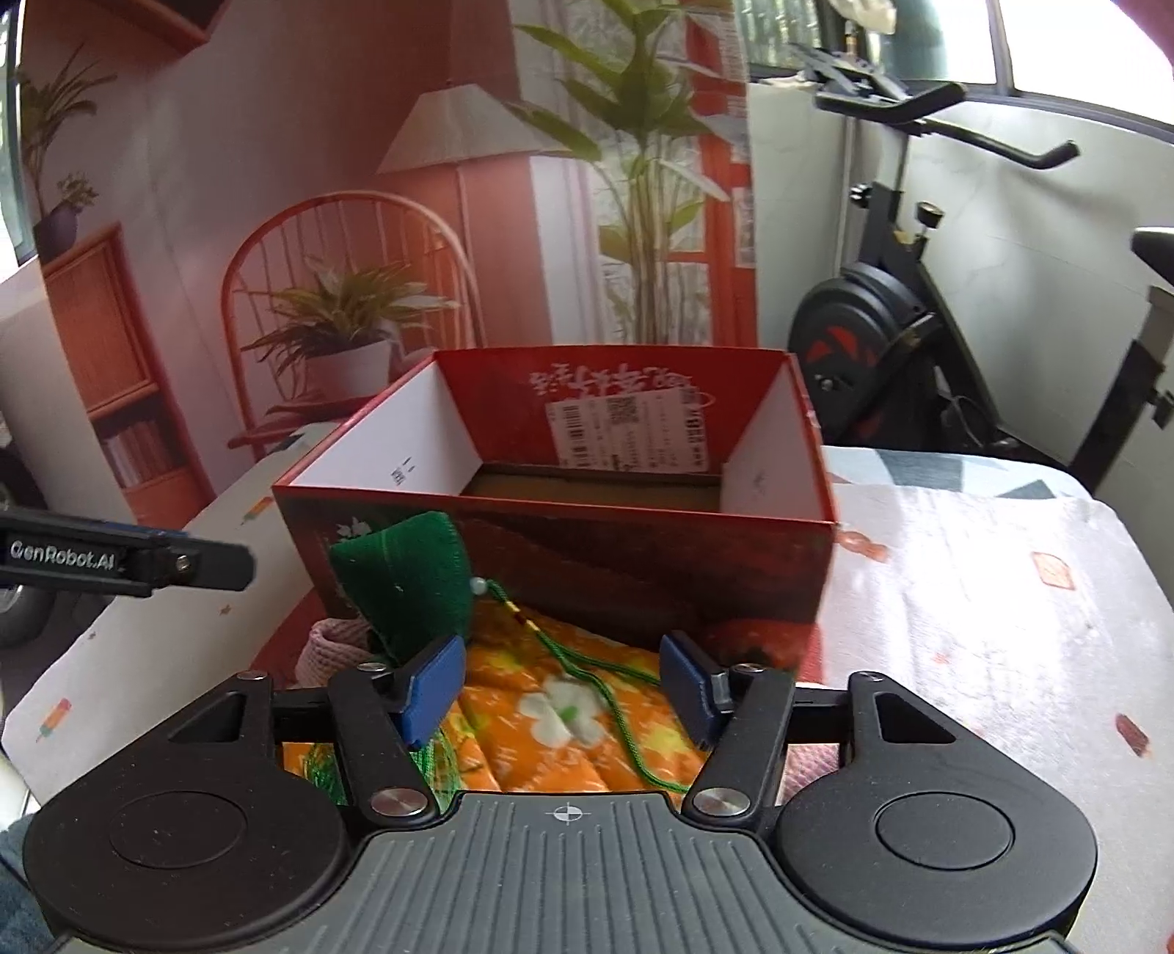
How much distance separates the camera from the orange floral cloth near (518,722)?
214 millimeters
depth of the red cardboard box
461 millimeters
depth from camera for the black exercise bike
874 millimeters
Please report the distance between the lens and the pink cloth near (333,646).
258 millimeters
